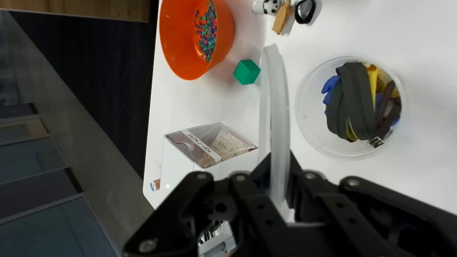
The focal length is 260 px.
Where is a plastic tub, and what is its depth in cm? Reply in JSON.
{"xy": [329, 145], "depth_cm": 30.9}
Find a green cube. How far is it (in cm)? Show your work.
Location: (246, 71)
Endpoints: (238, 80), (255, 63)
Size in pixels = sqrt((255 - 238)^2 + (80 - 63)^2) = 24 px
Real size: about 4.0 cm
Distance = focal length * real size / size in pixels = 260 * 4.0 / 24 = 43.3 cm
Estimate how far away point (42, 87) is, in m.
4.594
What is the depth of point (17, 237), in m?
3.270
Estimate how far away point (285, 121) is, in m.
0.135
